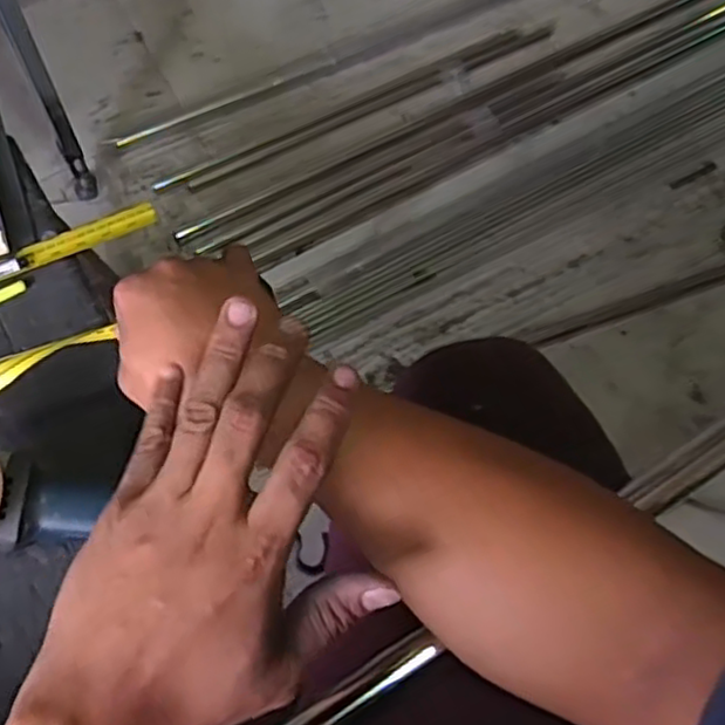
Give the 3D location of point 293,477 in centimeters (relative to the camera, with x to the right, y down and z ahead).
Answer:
(-3.1, 4.8, 34.3)

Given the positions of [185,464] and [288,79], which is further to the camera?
[288,79]

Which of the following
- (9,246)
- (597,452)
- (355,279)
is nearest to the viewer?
(597,452)

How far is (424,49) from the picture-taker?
1.213 meters

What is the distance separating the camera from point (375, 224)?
1.207m

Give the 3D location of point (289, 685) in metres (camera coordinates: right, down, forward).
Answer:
(-0.033, 0.137, 0.355)

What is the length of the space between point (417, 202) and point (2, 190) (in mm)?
682

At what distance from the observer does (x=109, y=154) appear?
114.0 cm

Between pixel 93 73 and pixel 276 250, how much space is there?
0.417 meters

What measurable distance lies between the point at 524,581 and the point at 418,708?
0.176 m

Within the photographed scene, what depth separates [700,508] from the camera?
1.073 metres

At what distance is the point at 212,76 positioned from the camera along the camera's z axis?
4.010ft

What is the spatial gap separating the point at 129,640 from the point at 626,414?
3.101ft

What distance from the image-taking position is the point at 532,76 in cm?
128.2

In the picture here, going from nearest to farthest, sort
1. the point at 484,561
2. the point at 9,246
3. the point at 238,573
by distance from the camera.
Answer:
the point at 238,573 → the point at 484,561 → the point at 9,246

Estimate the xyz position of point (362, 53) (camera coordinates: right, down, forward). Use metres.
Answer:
(0.001, -0.491, 1.201)

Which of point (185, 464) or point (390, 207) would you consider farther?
point (390, 207)

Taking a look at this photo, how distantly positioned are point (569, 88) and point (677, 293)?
1.215 ft

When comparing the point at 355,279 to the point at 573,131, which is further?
the point at 573,131

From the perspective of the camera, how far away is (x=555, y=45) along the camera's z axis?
1320 millimetres

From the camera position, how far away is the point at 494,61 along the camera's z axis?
129.7 centimetres

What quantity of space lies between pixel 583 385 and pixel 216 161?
25.85 inches

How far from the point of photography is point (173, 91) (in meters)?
1.199
